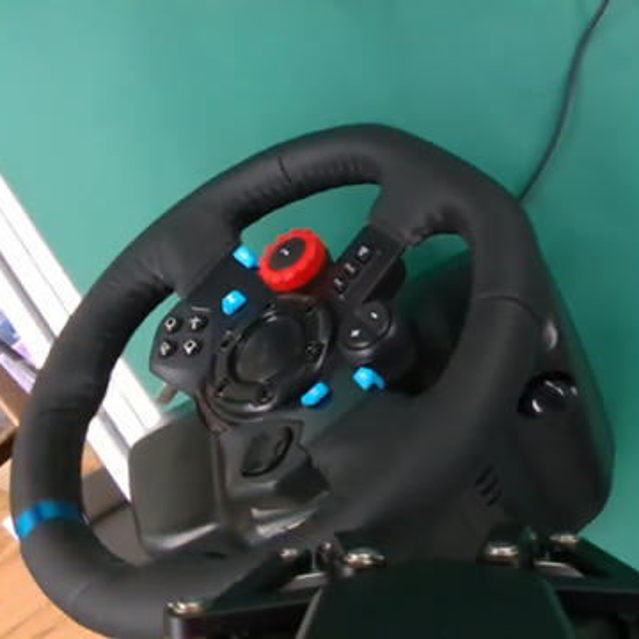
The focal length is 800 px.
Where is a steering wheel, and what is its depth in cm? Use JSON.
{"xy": [426, 433], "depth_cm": 29.3}
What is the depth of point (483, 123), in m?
0.53
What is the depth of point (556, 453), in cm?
42.7
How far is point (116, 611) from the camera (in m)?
0.33
